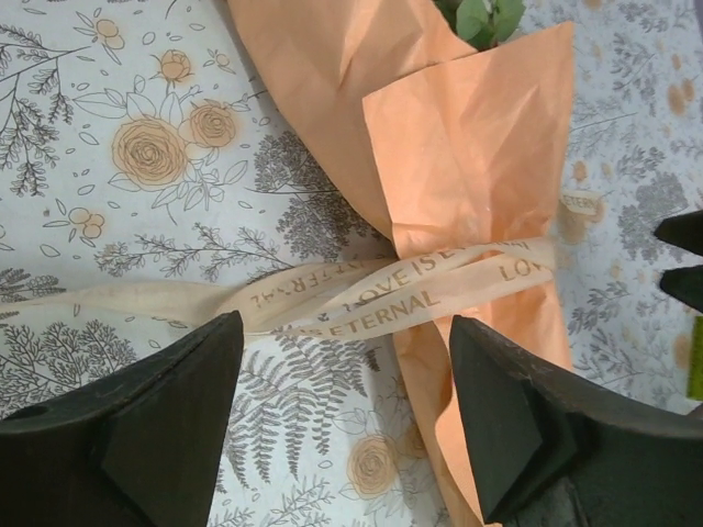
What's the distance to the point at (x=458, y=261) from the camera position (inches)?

About 10.5 inches from the camera.

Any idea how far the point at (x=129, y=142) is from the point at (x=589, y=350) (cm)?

Roughly 41.2 centimeters in a straight line.

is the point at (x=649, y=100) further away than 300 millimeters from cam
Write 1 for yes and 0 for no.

1

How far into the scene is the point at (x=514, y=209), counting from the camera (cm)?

Depth: 31.6 centimeters.

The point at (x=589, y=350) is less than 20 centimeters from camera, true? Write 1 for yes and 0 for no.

0

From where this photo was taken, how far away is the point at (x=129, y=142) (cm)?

The point at (x=129, y=142) sits about 26.0 centimeters away.

